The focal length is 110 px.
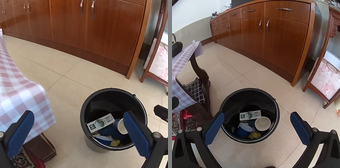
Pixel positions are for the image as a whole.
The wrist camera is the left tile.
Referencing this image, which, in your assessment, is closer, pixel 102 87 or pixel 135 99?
pixel 135 99

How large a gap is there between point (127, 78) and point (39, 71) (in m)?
0.714

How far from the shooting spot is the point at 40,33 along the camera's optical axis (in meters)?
1.037

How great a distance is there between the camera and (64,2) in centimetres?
68.1

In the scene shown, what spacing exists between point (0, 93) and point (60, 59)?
89.1 centimetres

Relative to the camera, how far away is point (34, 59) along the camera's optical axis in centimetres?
96.6

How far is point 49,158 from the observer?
347 millimetres

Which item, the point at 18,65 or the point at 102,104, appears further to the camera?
the point at 18,65

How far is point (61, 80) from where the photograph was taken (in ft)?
2.569

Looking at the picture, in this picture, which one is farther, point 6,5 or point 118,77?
point 6,5

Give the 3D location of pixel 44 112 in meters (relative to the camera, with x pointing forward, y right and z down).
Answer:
(0.164, -0.063, 0.046)

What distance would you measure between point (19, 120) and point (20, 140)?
18mm

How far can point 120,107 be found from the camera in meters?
0.468

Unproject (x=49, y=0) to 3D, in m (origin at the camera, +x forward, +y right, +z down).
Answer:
(0.714, -0.289, -0.725)

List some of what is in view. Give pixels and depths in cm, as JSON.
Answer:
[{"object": "long wooden sideboard", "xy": [80, 17], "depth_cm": 71.0}]

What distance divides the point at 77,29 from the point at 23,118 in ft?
2.773

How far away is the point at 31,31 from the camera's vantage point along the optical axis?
109.4cm

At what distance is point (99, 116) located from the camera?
530mm
